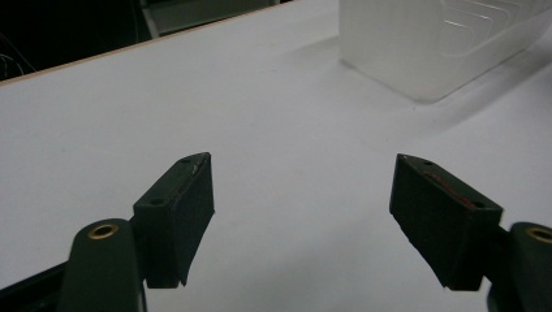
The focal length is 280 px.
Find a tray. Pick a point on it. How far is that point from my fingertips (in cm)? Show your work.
Where the fingertips would meet: at (300, 171), depth ≈ 11.2 cm
Tray: at (435, 44), depth ≈ 21.9 cm
Forward = object depth − fingertip depth = 21.9 − 11.2 = 10.7 cm
Right of the fingertips ≈ 11.5 cm
Down from the fingertips ≈ -9.4 cm
Total distance = √(forward² + right² + down²) = √(10.7² + 11.5² + (-9.4)²) = 18.3 cm
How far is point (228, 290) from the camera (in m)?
0.15
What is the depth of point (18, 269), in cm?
17.1
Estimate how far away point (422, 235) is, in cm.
8.3
